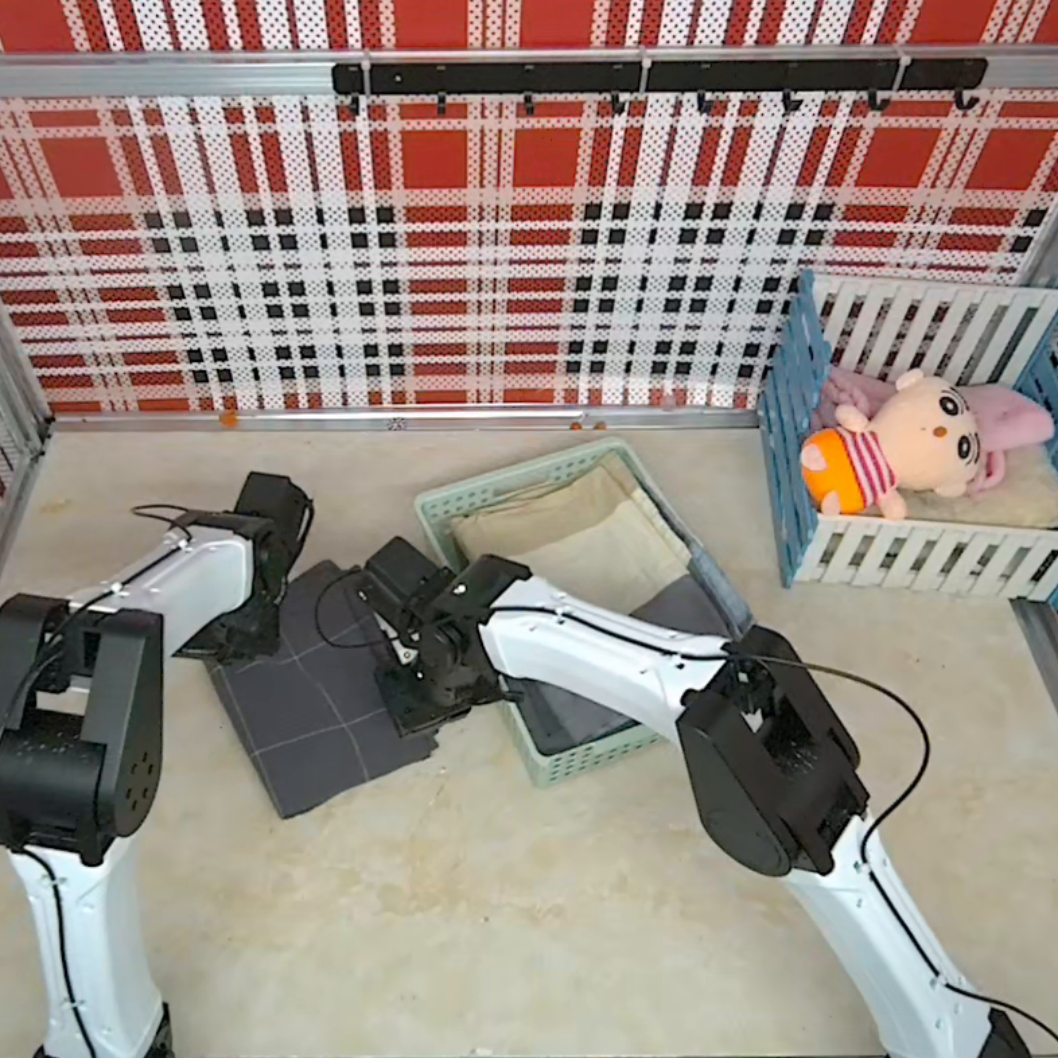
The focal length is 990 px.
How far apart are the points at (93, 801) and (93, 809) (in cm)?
0.5
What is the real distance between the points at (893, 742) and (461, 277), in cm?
74.3
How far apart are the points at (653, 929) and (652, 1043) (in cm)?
9.2
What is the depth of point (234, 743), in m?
0.940
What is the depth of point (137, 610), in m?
0.577
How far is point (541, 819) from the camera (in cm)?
90.9
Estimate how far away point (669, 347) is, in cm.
123.2
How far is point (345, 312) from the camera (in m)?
1.182
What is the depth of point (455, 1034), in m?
0.791
